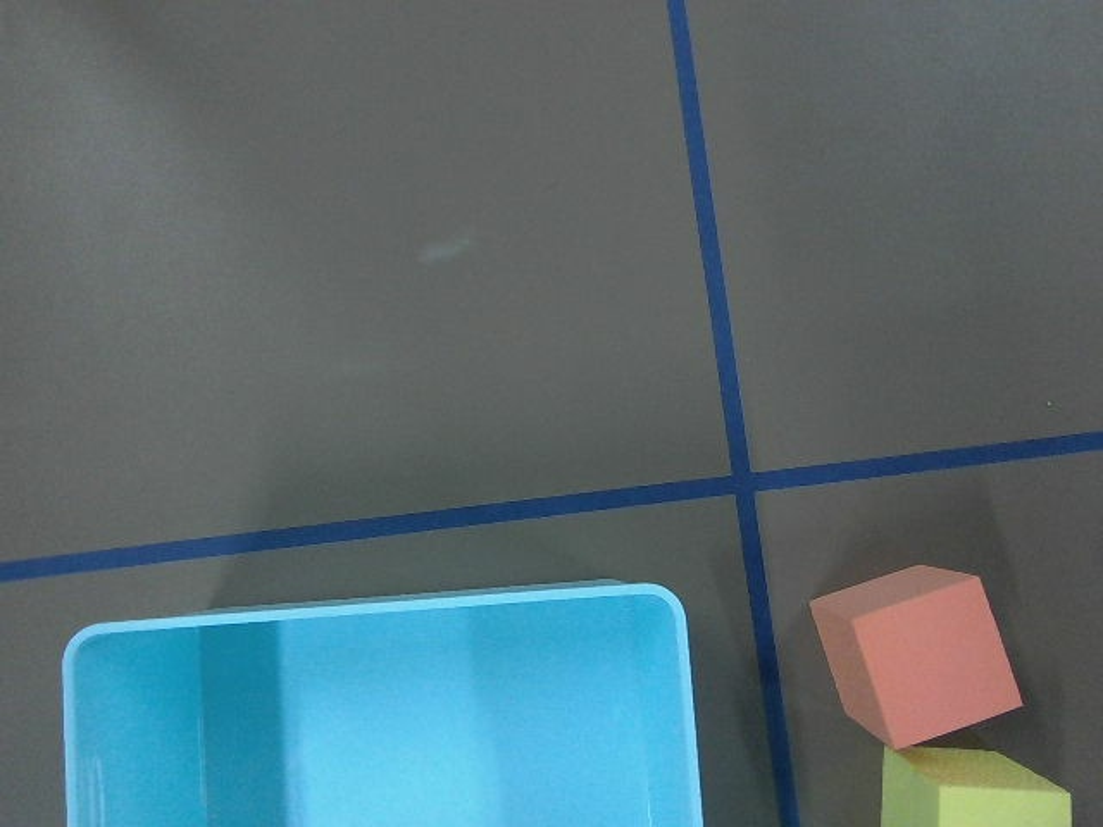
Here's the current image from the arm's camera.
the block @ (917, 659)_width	8 centimeters
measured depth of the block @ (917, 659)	36 centimeters
